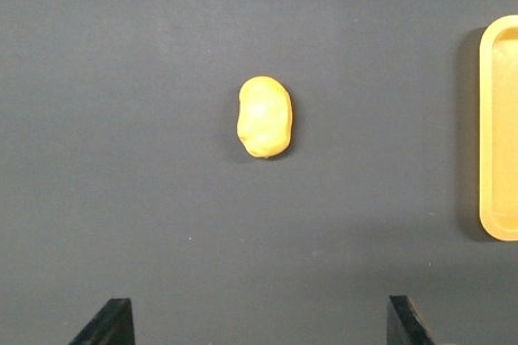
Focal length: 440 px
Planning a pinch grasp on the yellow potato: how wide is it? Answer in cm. 6.1 cm
